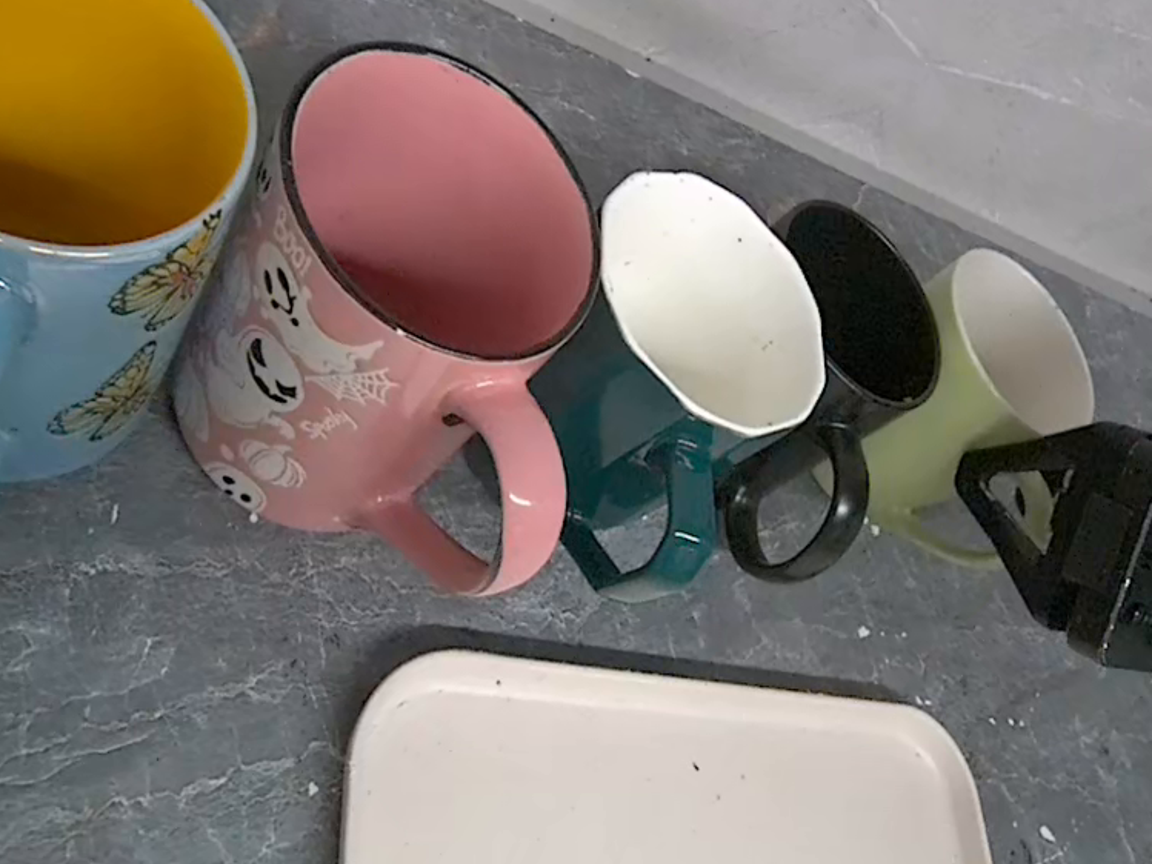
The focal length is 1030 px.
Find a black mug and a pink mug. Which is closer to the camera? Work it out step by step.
Black mug: at (872, 303), depth: about 40.9 cm
Pink mug: at (402, 342), depth: about 23.4 cm
Compare the depths: 23.4 < 40.9
Closer to the camera: pink mug
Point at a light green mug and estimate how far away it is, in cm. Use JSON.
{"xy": [1026, 335], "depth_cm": 44.3}
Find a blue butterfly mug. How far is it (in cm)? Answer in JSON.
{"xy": [22, 73], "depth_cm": 25.2}
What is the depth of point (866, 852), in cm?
39.7
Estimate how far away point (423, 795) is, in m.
0.312
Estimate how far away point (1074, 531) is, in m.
0.336
